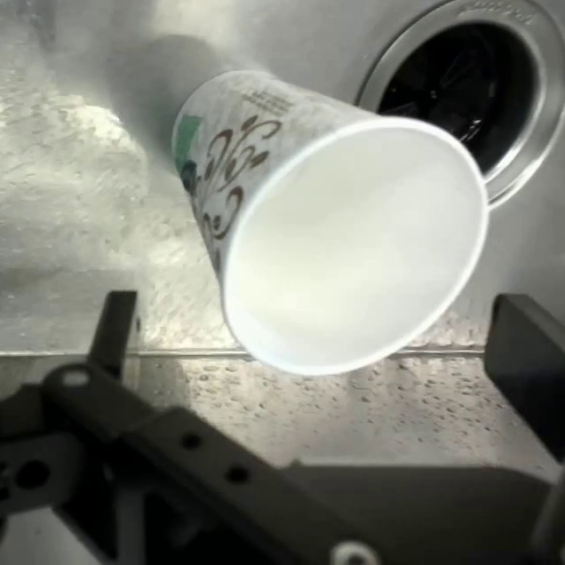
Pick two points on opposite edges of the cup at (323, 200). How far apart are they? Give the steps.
Real size ≈ 8.3 cm
Edge pixels: (273, 366), (352, 107)
Apparent size = √((352 - 273)² + (366 - 107)²) = 271 px
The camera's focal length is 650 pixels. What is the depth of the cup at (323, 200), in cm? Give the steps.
Distance from the camera = focal length × real size / apparent size = 650 × 8.3 / 271 = 19.9 cm
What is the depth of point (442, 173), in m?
0.195
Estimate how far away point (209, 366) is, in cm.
33.7
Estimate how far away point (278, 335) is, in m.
0.208
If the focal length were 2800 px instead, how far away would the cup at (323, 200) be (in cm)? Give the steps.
Distance from the camera = focal length × real size / apparent size = 2800 × 8.3 / 271 = 85.8 cm
